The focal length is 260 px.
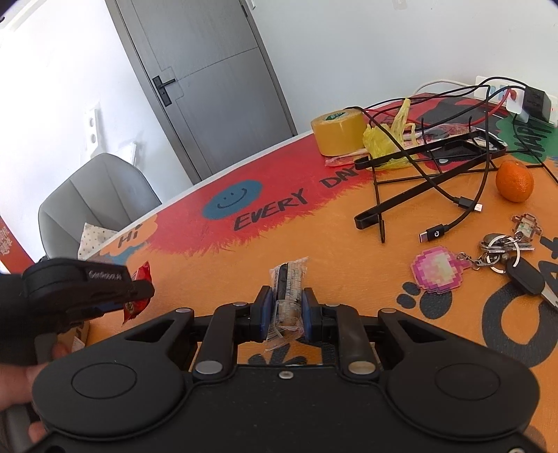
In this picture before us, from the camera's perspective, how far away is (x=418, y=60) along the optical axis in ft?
1.704

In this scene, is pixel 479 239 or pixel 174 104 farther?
pixel 174 104

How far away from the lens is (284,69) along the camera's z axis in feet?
4.677

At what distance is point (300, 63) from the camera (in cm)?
119.3

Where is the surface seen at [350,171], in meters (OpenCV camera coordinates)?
(0.081, -0.073, 0.316)

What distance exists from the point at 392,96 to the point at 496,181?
66.8 cm

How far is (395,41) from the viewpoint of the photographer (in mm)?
547

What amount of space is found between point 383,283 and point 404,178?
0.457ft

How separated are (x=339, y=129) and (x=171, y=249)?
278 mm

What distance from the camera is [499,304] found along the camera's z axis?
0.416ft

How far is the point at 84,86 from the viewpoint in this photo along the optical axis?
1.171 metres

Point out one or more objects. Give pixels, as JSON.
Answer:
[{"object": "clear-wrapped snack", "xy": [288, 296]}]

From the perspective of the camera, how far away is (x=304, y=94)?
1385 mm

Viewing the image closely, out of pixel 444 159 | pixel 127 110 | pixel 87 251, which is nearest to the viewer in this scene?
pixel 444 159

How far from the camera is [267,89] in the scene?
1.672 metres

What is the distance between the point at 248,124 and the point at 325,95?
777mm

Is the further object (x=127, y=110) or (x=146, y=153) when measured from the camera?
(x=146, y=153)

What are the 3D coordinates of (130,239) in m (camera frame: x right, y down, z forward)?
(-0.273, 0.017, 0.401)
